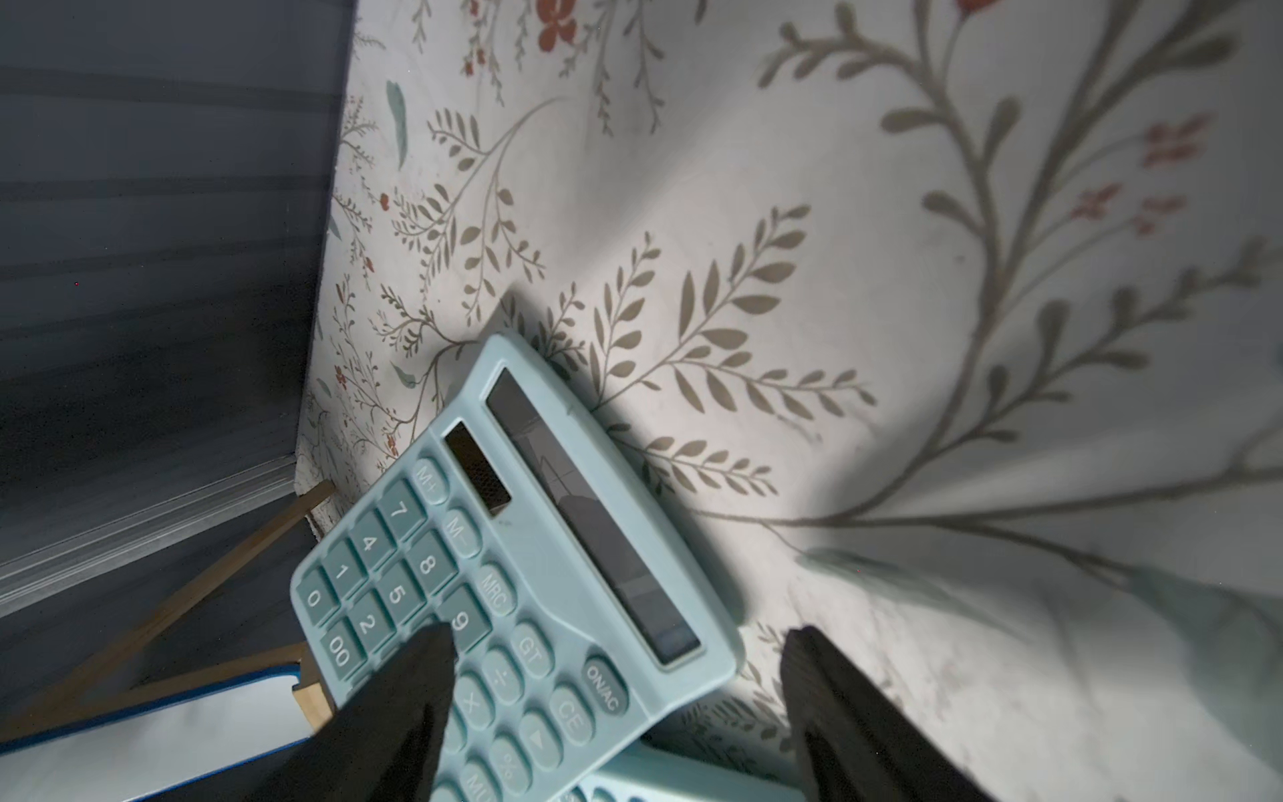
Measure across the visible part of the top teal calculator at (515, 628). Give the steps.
Real span ≈ 12.0 cm
Endpoints: (393, 464), (610, 756)
Span in the image = sqrt((610 - 393)^2 + (756 - 464)^2) = 364 px
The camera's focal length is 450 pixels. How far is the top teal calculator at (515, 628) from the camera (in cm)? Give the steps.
Distance from the camera = focal length * real span / span in the image = 450 * 12.0 / 364 = 14.8 cm
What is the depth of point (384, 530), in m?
0.17
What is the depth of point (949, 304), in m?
0.07
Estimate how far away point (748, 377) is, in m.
0.10
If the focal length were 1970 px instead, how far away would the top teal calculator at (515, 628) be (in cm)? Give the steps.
Distance from the camera = focal length * real span / span in the image = 1970 * 12.0 / 364 = 64.9 cm
